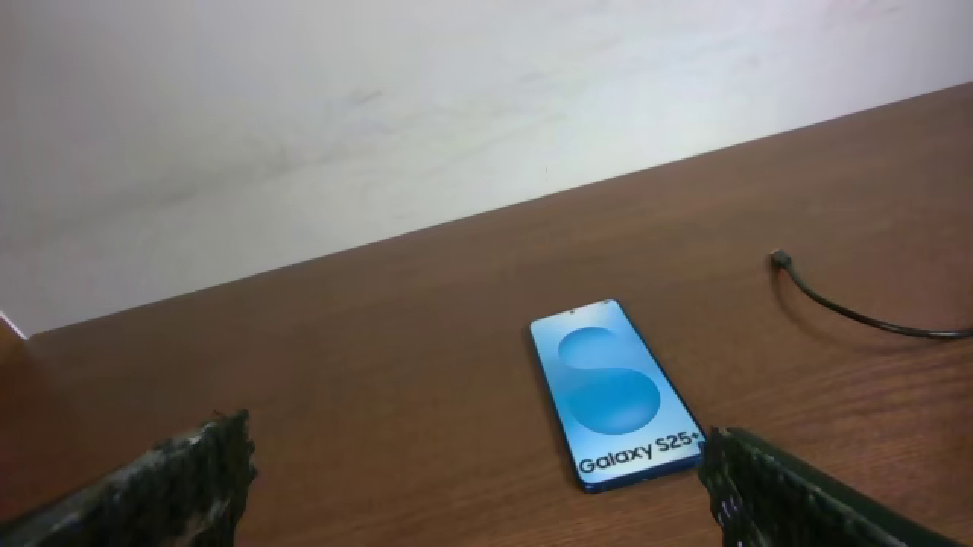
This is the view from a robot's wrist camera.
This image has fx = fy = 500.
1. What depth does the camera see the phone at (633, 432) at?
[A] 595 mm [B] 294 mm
B
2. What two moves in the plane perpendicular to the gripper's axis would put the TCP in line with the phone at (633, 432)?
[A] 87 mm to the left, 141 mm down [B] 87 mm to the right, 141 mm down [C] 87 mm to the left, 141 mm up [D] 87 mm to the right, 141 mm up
B
